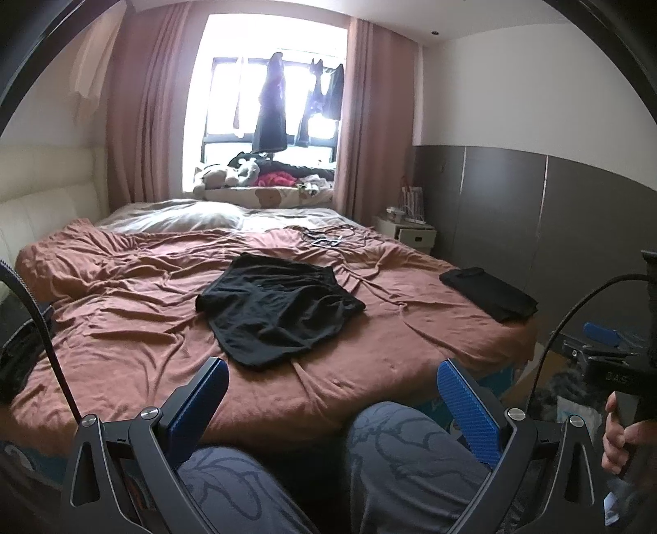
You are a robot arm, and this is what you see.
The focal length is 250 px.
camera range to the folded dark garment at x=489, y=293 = 64.1 cm
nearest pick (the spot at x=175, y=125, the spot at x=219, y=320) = the spot at x=219, y=320
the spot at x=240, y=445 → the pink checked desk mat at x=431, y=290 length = not visible
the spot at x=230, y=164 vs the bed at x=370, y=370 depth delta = 182.8 cm
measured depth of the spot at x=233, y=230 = 117.5 cm
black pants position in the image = x=275, y=308
